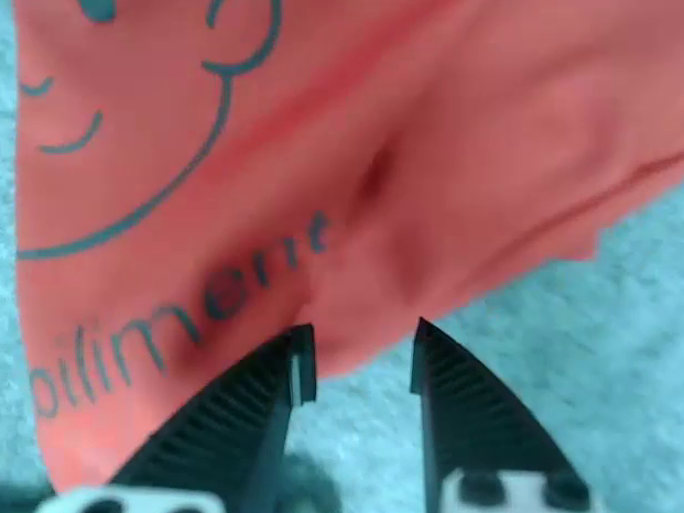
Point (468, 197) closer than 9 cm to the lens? nope
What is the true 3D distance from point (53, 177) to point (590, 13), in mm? 145 mm
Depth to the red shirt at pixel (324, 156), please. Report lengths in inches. 5.2 in
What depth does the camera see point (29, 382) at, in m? 0.165 m
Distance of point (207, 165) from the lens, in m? 0.135 m
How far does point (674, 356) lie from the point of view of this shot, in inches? 6.6 in
